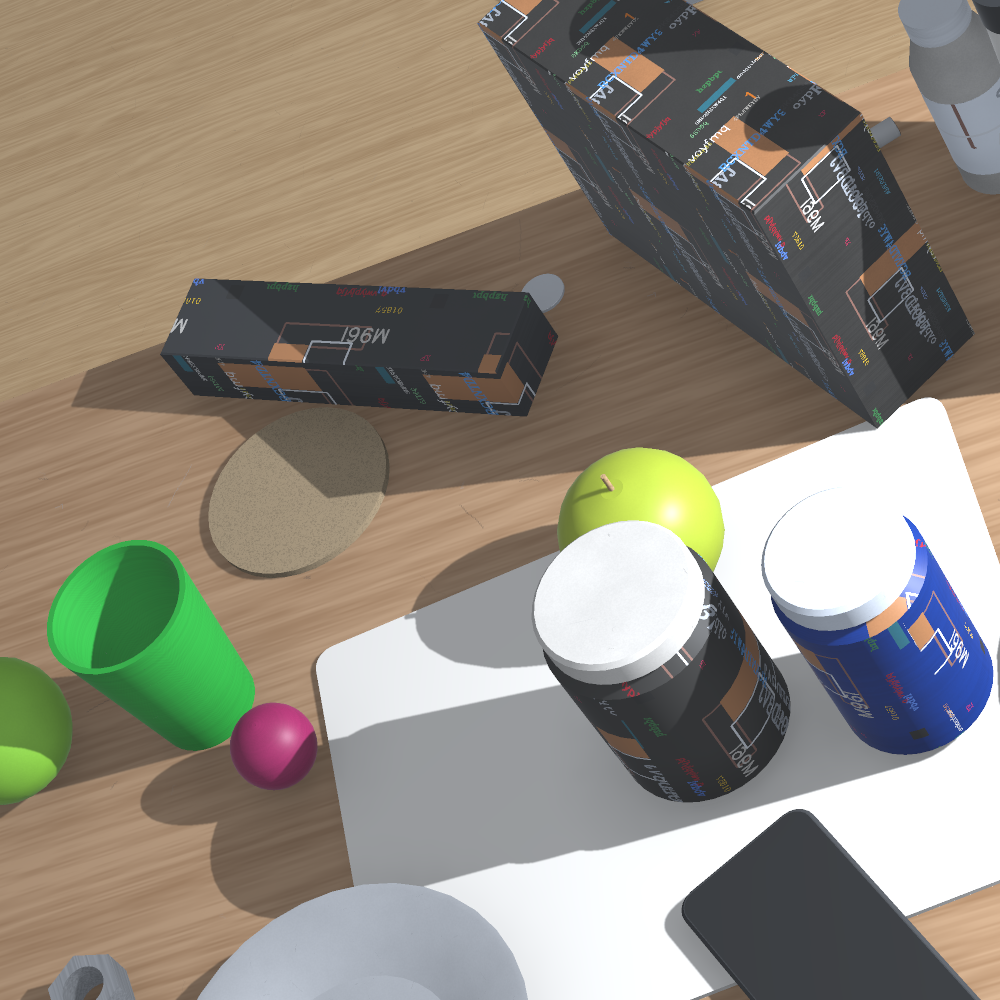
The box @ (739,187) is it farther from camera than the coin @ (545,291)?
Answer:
no
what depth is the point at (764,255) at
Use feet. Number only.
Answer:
4.7
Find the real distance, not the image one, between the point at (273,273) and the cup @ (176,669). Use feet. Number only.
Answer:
4.2
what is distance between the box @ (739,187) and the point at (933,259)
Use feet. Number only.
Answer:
0.4
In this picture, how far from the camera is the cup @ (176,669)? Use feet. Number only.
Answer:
5.0
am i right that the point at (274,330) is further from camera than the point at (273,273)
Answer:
no
